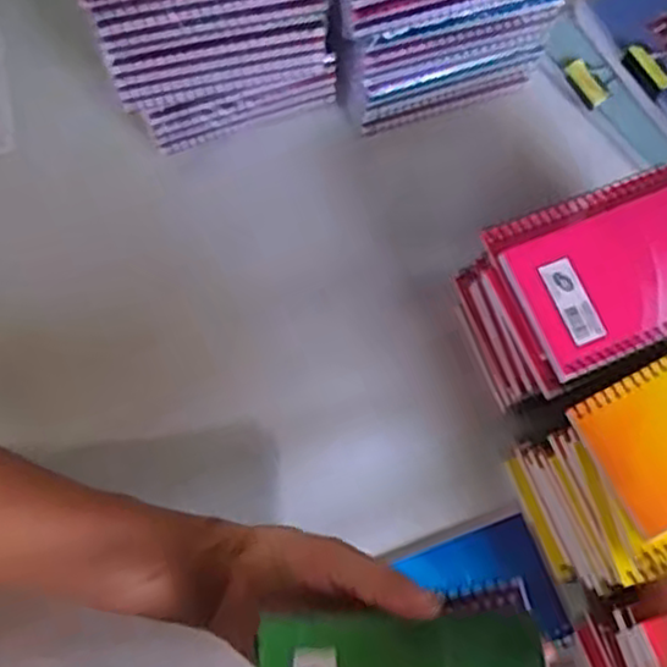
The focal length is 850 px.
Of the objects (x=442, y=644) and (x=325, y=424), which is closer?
(x=442, y=644)

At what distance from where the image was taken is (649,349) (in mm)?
480

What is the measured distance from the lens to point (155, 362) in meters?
0.567

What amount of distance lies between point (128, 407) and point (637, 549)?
324 mm

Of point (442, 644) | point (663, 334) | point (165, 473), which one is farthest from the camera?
point (165, 473)

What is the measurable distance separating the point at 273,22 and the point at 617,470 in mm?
327

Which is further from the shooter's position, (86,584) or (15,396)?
(15,396)

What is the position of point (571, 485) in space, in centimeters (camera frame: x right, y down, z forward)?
(13.9, 8.9, 48.8)

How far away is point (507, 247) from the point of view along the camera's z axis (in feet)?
1.631

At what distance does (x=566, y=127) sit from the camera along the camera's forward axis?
2.085 feet

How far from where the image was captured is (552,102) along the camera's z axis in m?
0.639

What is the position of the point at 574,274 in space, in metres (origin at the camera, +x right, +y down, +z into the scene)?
(0.139, -0.034, 0.486)

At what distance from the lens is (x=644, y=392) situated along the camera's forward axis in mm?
460

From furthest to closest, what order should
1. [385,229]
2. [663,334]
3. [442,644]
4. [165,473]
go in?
[385,229]
[165,473]
[663,334]
[442,644]

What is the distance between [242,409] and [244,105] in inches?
8.29

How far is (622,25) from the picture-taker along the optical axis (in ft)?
2.102

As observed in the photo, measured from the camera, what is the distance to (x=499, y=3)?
1.750 feet

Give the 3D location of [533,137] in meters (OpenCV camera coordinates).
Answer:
(0.147, -0.143, 0.630)

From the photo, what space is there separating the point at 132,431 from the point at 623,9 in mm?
473

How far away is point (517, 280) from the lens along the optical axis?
0.491 metres

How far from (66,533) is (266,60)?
322mm

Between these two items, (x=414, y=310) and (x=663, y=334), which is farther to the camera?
(x=414, y=310)

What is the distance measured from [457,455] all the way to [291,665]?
22.9cm
